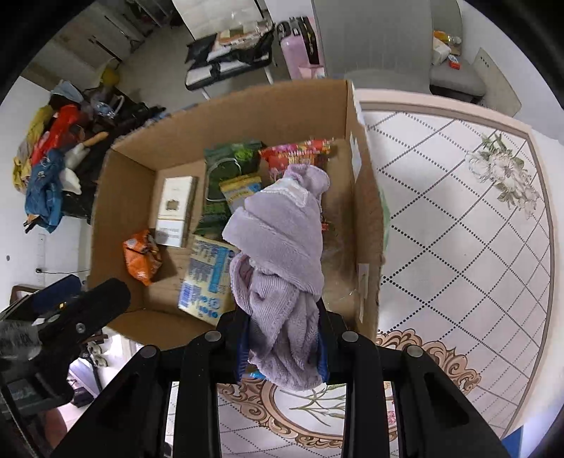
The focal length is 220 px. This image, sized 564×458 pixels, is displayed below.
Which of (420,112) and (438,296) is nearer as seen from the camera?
(438,296)

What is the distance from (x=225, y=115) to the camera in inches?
8.46

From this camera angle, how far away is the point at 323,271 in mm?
245

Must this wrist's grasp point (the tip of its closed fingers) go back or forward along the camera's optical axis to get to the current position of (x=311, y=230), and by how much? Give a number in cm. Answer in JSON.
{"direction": "back", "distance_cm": 3.4}

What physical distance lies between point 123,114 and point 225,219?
1.83 metres

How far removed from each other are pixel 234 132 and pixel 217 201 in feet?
0.31

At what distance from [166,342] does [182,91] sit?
6.459 feet

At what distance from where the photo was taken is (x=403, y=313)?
0.22m

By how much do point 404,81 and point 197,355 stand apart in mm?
890

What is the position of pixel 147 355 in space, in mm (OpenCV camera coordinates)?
(-49, 43, 61)

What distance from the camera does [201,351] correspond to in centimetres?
6.9

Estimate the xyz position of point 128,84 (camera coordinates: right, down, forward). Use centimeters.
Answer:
(-200.8, -206.8, 178.9)

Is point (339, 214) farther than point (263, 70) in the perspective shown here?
No

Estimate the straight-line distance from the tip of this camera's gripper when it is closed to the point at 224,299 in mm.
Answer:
120

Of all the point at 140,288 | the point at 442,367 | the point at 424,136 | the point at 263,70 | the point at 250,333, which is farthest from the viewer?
the point at 263,70

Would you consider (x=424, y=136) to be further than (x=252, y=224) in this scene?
Yes

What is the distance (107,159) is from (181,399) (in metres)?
0.34

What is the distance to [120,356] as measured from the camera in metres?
0.33

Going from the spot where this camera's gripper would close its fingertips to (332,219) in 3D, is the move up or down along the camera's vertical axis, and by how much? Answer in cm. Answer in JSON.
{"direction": "up", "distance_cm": 6.0}

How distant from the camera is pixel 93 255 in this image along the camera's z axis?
0.22 metres

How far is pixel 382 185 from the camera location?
244 millimetres

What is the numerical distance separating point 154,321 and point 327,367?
27.2 cm

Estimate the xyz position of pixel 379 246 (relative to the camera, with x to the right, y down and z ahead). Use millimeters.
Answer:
(68, 5, 138)

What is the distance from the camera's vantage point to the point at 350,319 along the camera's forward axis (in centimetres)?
22.9

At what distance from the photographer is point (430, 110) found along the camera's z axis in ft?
0.76

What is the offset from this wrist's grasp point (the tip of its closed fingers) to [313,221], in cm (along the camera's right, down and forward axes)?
(1.5, -4.4, -3.1)

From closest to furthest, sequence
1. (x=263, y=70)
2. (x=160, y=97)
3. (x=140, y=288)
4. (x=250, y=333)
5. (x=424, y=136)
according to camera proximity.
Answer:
(x=250, y=333)
(x=424, y=136)
(x=140, y=288)
(x=263, y=70)
(x=160, y=97)
